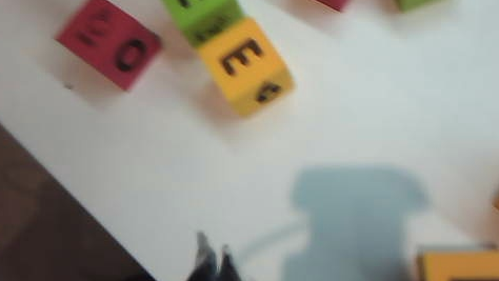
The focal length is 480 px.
### If a tape measure were stretched from the yellow cube at (x=242, y=60) to the red block at (x=102, y=34), which way would it unroll in the image, right or left?
left

### Coming at the red block at (x=102, y=34) from the side nearest the gripper: is that from the left or right in the image?
right

